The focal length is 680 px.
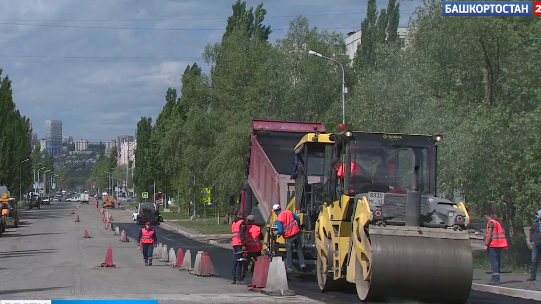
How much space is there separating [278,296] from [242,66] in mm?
31390

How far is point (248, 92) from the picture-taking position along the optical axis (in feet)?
139

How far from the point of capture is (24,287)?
16.1 meters

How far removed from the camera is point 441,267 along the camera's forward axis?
37.0 ft

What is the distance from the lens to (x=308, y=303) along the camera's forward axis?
12.9m

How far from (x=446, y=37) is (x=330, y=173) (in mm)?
10224

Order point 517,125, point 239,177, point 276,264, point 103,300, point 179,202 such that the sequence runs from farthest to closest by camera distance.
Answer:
point 179,202
point 239,177
point 517,125
point 276,264
point 103,300

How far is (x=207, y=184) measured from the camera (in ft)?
149

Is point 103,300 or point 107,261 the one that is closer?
point 103,300

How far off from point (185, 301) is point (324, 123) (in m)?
25.3

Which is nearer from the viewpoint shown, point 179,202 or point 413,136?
point 413,136

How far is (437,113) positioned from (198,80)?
1083 inches

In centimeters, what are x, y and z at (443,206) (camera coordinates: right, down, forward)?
(306, 97, 1206)

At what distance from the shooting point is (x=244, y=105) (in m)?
42.8

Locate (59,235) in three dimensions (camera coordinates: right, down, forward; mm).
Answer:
(-13836, 5462, 44523)

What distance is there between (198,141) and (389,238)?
34.8 m

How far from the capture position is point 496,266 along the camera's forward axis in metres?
17.0

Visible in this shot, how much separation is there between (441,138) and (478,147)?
7.55 metres

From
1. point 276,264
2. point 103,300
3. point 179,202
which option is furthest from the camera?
point 179,202

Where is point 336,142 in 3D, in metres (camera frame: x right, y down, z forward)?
(1.34, -0.20, 13.89)

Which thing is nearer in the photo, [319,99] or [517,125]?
[517,125]

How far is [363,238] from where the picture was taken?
39.1 ft

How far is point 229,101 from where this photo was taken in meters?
44.1
